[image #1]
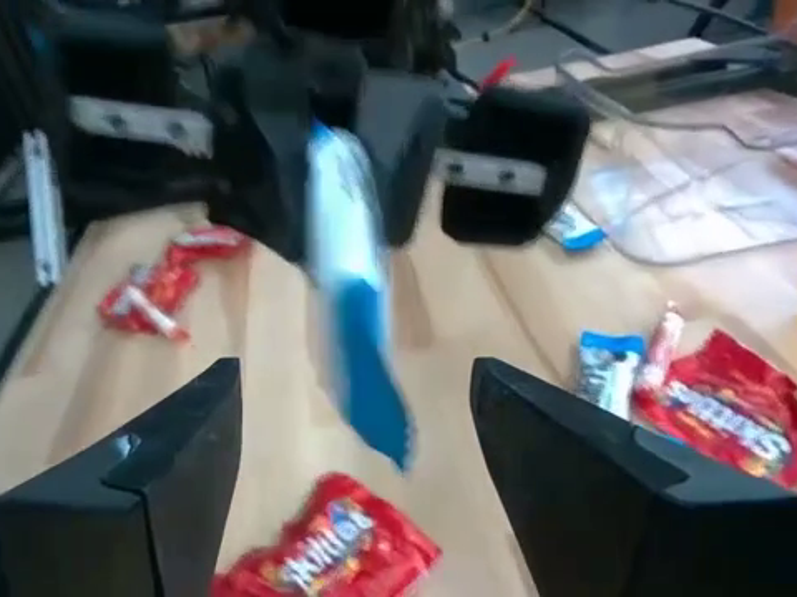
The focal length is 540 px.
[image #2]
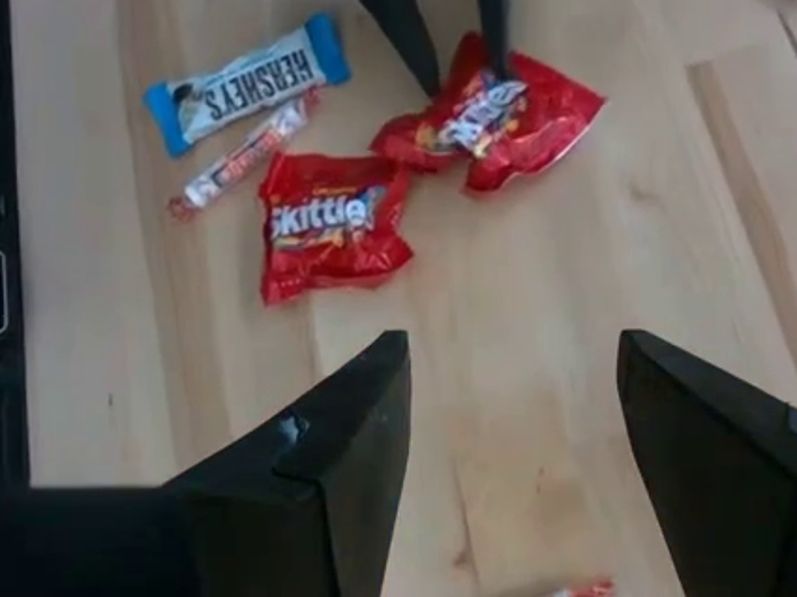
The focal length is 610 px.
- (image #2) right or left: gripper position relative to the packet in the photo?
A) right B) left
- A) right
